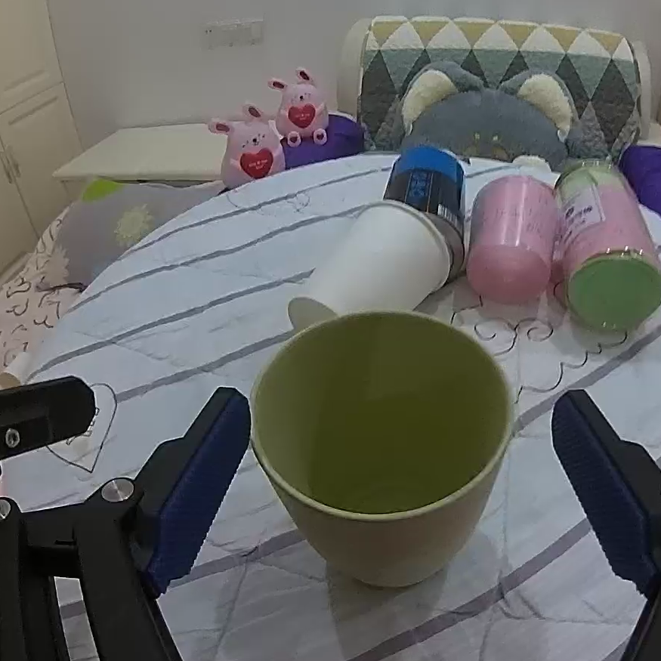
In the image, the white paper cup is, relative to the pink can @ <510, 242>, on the left.
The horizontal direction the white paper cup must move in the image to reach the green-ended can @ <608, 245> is right.
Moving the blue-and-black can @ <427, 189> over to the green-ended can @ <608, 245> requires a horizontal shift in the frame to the right.
